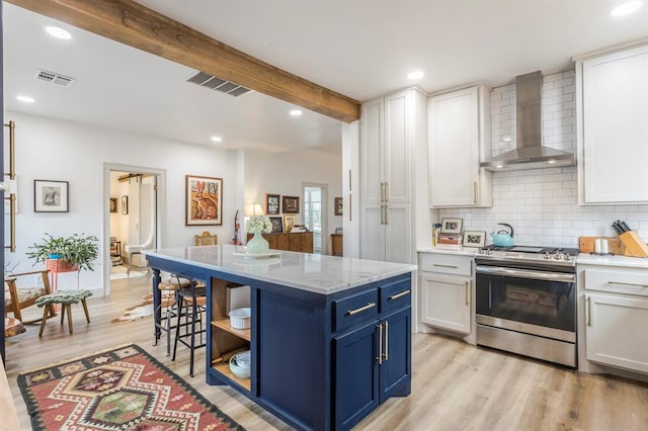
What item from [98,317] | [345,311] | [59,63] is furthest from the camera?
[98,317]

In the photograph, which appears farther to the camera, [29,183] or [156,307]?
[29,183]

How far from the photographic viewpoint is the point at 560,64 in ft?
9.89

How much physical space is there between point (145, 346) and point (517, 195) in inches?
157

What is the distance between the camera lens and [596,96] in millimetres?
2773

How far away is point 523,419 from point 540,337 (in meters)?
0.98

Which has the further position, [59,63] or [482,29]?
[59,63]

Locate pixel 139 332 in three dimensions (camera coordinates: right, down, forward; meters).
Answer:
(-1.96, 1.24, 3.50)

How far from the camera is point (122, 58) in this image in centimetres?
290

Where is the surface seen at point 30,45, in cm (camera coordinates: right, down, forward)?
(-238, -139, 268)

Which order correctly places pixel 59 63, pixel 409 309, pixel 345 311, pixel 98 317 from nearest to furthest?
pixel 345 311 → pixel 409 309 → pixel 59 63 → pixel 98 317

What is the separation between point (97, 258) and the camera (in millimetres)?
5098

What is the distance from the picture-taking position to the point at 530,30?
249 cm

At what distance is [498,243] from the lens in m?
3.24

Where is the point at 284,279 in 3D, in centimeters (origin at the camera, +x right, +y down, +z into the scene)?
(-22, 36, 183)

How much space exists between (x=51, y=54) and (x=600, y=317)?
4960mm

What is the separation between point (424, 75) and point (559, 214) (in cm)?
189

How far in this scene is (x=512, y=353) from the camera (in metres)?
2.95

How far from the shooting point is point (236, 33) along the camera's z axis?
254 centimetres

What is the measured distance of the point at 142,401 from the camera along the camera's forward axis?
87.3 inches

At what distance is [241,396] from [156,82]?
123 inches

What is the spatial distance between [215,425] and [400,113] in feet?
10.7
